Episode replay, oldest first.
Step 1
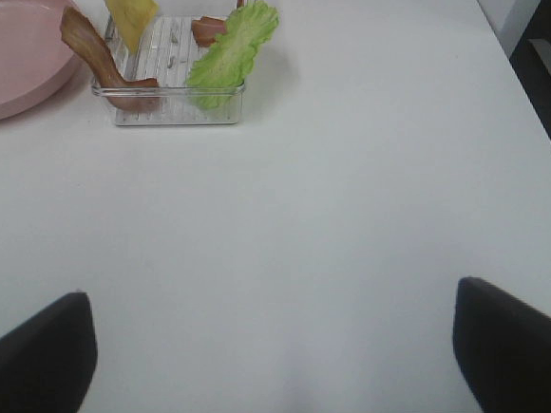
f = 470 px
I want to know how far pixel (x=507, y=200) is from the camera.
0.403 m.

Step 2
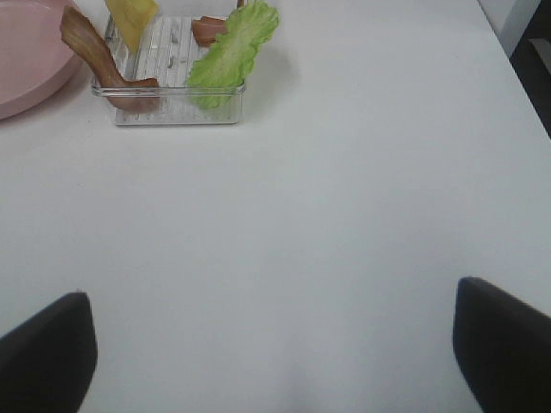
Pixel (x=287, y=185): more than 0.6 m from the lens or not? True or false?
False.

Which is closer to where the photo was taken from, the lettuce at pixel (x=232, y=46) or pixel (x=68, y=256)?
Pixel (x=68, y=256).

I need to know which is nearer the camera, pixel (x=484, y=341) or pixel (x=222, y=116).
Pixel (x=484, y=341).

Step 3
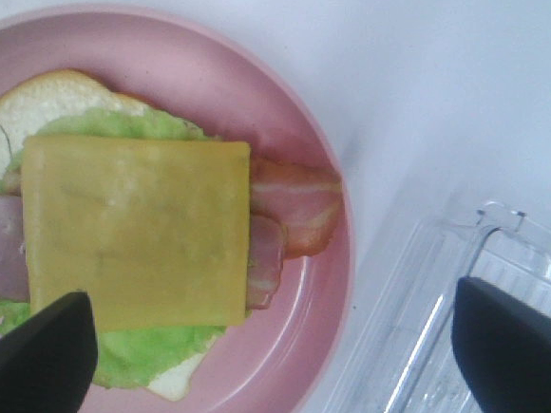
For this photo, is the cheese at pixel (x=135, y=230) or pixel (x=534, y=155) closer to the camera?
The cheese at pixel (x=135, y=230).

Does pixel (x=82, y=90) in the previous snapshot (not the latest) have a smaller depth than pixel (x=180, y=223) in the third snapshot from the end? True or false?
False.

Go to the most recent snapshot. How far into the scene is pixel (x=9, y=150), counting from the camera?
0.186 m.

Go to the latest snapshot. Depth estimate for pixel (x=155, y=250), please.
0.191 m.

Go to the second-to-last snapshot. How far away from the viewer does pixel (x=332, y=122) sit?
0.449 m.

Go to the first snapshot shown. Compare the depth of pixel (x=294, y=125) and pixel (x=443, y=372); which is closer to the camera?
Pixel (x=443, y=372).

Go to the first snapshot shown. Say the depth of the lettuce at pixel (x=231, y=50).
0.436 m.

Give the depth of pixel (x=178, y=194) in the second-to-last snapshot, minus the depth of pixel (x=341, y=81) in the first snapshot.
-0.083 m.

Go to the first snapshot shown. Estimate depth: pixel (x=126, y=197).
0.395 m.

